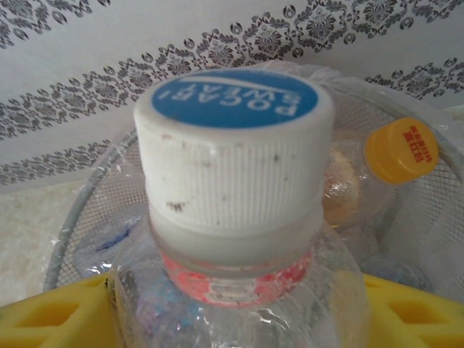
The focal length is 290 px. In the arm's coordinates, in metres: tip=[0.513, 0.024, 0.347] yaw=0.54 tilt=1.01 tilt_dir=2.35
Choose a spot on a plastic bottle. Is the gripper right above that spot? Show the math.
Plastic bottle: at (232, 166)
Where the gripper would land: (234, 284)
Error right in the image ≈ 0.017 m
Error up in the image ≈ 0.013 m
Image right, in the arm's axes = (cos(yaw), sin(yaw)) = (cos(0.54), sin(0.54)) = (0.858, 0.514)
Image up, in the arm's axes = (-sin(yaw), cos(yaw)) = (-0.514, 0.858)
Move = error right × image right + error up × image up = 0.017 × (0.858, 0.514) + 0.013 × (-0.514, 0.858) = (0.008, 0.020) m
New position = tip + move = (0.513, 0.024) + (0.008, 0.020) = (0.521, 0.044) m
Length of the move = √(0.008² + 0.020²) = 0.022 m
Lined up (within 0.02 m)? 0.022 ≥ 0.02, so no
